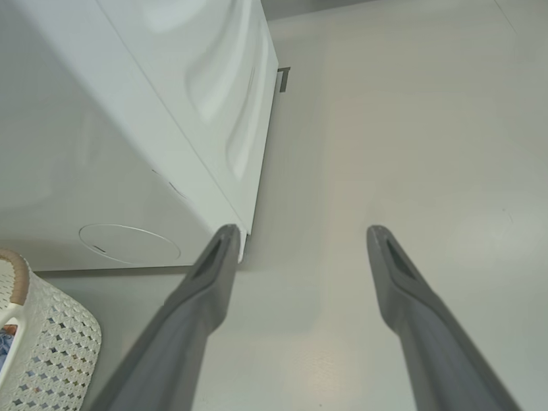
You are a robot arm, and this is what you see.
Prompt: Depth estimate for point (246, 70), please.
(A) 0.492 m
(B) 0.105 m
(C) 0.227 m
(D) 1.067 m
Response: A

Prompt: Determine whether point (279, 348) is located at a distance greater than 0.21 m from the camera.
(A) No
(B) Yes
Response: B

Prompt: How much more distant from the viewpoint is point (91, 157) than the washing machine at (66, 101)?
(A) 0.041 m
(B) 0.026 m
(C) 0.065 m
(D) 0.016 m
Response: A

